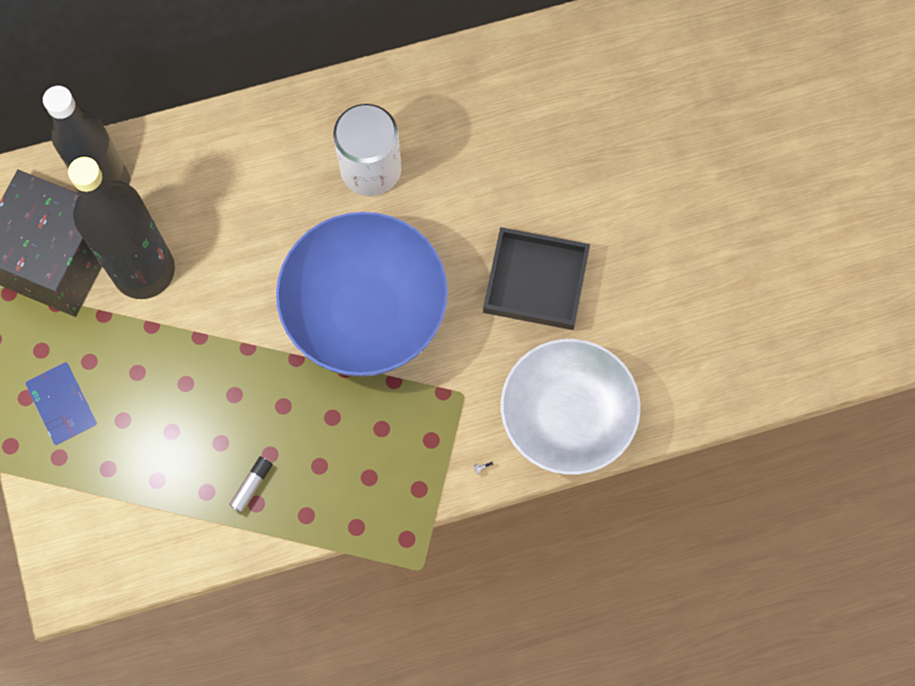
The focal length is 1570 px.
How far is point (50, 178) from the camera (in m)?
1.898
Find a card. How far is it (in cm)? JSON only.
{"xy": [61, 403], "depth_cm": 181.6}
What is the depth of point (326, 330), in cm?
183.4
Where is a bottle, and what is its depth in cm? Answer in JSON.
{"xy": [121, 232], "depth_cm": 166.6}
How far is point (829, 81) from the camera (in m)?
1.927
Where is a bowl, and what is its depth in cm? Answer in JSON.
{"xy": [362, 294], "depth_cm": 184.9}
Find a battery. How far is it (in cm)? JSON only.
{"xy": [250, 484], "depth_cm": 177.0}
